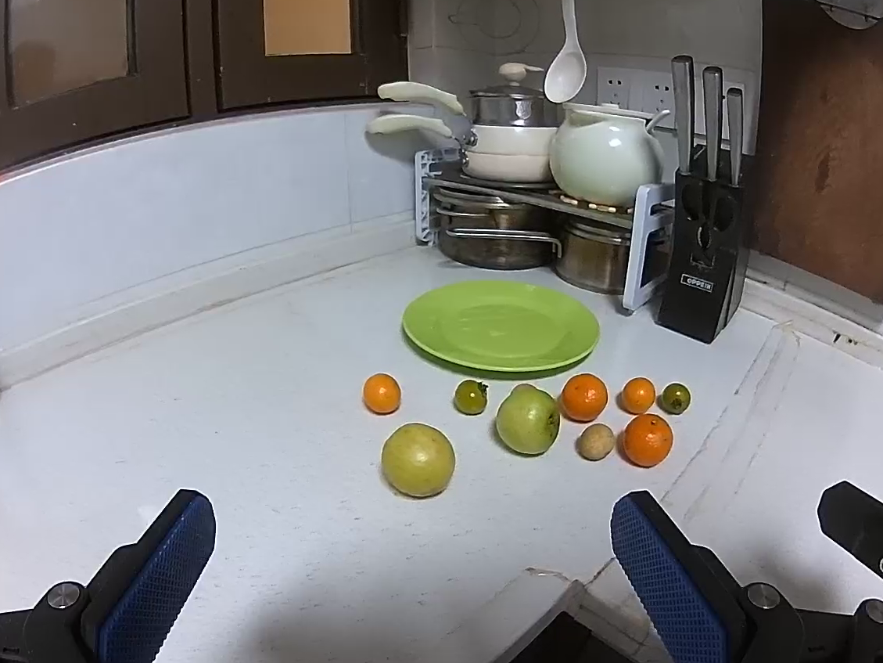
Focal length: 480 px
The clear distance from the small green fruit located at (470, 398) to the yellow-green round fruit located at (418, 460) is 8.1 cm.
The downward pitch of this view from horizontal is 27°.
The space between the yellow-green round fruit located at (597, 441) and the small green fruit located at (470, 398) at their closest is 8.4 cm.
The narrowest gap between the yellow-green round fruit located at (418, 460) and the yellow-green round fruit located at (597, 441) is 10.6 cm.
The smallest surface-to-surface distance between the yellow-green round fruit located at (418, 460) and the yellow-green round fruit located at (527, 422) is 5.0 cm.
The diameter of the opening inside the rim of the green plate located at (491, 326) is 19.4 cm.
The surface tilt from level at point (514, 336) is 1°.
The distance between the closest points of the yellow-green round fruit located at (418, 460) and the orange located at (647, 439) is 13.7 cm.
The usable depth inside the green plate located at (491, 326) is 1.5 cm.
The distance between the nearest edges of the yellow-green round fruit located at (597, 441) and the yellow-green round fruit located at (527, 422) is 2.0 cm.
